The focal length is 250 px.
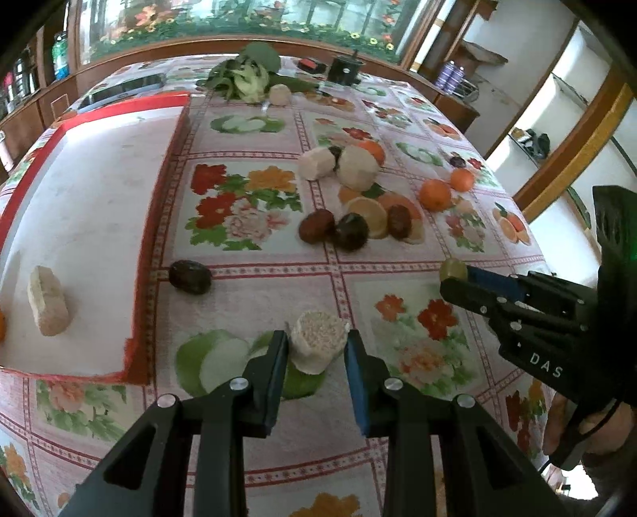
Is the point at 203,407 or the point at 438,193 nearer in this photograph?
the point at 203,407

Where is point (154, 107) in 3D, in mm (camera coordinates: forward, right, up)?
(195, -192, 200)

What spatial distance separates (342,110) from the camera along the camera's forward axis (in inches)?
12.19

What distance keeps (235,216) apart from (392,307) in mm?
130

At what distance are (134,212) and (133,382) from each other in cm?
12.6

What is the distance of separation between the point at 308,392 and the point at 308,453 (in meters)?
0.036

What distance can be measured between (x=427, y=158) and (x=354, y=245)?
242 mm

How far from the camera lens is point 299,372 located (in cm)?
13.0

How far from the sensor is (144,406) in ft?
0.310

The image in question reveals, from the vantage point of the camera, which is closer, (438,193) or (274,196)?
(274,196)

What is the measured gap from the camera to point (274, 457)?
0.332ft

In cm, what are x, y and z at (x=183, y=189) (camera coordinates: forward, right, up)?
(16.7, -10.5, 6.8)

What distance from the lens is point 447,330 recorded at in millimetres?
169

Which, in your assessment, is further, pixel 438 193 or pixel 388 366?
pixel 438 193

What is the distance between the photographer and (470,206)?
0.889 feet

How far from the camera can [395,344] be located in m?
0.153

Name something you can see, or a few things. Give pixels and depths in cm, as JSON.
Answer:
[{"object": "red-rimmed white tray", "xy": [151, 223], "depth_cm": 12.3}, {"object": "pale round fruit chunk", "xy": [317, 344], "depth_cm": 10.5}, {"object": "black pot", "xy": [344, 70], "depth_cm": 36.1}, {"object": "dark plum", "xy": [350, 231], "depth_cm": 16.4}, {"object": "lone dark date", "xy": [190, 276], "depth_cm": 12.5}]

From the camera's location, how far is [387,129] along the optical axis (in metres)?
0.317
